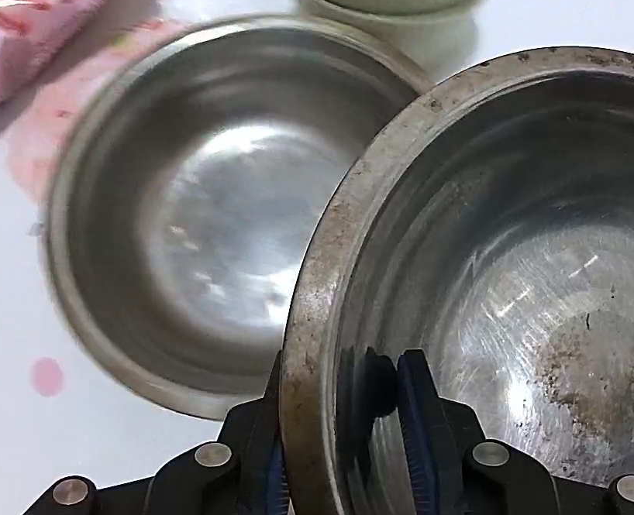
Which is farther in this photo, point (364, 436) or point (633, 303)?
point (633, 303)

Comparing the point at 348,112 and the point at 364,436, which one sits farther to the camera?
the point at 348,112

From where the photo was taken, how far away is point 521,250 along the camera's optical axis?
14.4 centimetres

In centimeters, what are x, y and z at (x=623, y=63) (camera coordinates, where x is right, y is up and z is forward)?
(8.6, 5.5, 10.7)

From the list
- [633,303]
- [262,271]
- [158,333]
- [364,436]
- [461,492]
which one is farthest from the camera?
[262,271]

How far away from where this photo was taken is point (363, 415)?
107 millimetres

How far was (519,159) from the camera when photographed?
12.6 cm

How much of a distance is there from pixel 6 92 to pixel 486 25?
0.317m

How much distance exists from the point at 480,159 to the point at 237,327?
13.8 centimetres

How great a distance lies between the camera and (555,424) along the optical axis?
0.421ft

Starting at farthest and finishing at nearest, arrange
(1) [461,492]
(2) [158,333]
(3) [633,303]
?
(2) [158,333] > (3) [633,303] > (1) [461,492]

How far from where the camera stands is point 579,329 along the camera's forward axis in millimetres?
136

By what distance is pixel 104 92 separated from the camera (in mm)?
202

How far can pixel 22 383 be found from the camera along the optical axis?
0.211 meters

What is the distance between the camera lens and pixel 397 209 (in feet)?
0.352

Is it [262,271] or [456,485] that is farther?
[262,271]

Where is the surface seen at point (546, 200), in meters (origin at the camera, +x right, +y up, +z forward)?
(0.072, 0.018, 0.138)

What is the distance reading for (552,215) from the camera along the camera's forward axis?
14.1 cm

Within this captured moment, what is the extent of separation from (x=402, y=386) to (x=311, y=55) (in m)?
0.170

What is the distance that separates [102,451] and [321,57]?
216 millimetres

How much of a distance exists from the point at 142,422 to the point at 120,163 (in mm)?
122

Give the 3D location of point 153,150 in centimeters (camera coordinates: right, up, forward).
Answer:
(-8.2, 5.3, 22.6)

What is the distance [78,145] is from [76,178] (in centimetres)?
1.5
